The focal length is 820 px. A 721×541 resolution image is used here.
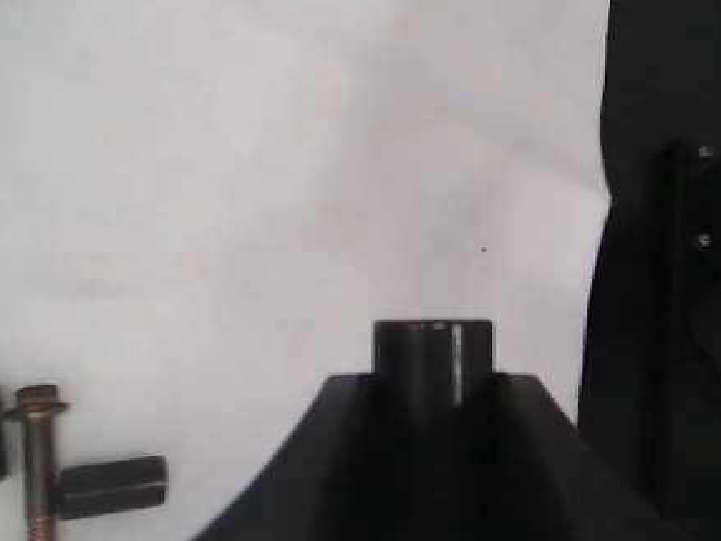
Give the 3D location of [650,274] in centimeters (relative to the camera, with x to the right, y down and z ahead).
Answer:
(16.7, 0.3, 46.3)

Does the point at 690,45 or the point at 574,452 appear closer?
the point at 574,452

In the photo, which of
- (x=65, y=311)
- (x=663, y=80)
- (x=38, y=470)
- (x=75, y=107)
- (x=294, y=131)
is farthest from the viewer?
(x=663, y=80)

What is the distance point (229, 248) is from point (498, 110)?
0.188 m

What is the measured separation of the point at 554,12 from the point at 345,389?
1.528 feet

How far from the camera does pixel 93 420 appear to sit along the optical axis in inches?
12.43

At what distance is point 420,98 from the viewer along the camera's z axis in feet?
1.448

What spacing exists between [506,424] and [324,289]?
0.274m

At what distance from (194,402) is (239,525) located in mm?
259

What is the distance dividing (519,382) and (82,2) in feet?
1.107

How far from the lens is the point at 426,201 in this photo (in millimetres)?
416

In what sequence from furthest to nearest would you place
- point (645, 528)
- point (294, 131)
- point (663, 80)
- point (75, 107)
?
point (663, 80) → point (294, 131) → point (75, 107) → point (645, 528)

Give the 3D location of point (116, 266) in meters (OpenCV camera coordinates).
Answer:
(-0.098, -0.002, 0.341)

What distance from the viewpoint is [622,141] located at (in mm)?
501

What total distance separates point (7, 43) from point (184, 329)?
0.476 ft

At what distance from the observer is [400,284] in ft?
1.281

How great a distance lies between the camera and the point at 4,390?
308mm

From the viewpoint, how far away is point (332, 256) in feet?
1.253

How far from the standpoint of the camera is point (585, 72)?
0.508 meters

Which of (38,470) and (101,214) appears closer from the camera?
(38,470)

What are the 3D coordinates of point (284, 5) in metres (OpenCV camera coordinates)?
(-0.040, -0.140, 0.428)

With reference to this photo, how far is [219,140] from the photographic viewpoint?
1.253ft

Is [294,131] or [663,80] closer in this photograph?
[294,131]
